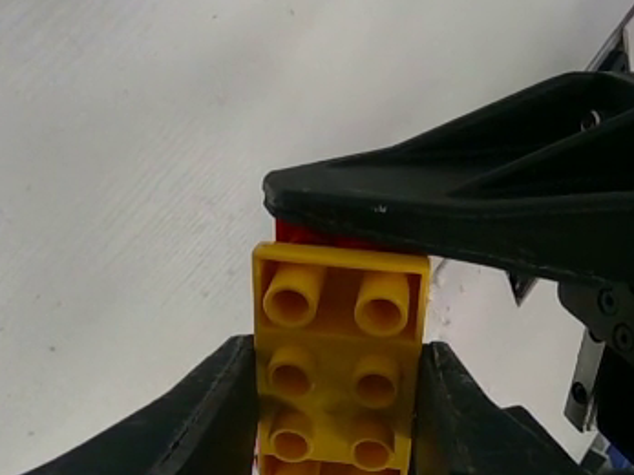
### Which has the larger depth value, the spot at pixel 543,172 or the spot at pixel 481,464?
spot at pixel 543,172

### What is the true 3D distance from the spot at pixel 541,189 to the spot at pixel 105,368 (cm)?
23.9

### Tell me whether the spot at pixel 105,368 is closer to the camera than the spot at pixel 90,0.
No

### the depth at the spot at pixel 530,68 (cm)?
49.3

### Compared with the spot at pixel 64,176, is the spot at pixel 541,189 farther from the camera?
No

### Checking: how far is the spot at pixel 543,172 from the spot at pixel 64,176 (cm)?
20.0

### How far apart are the spot at pixel 530,68 and the spot at pixel 481,464 in real space, point to point (cm)?
45.6

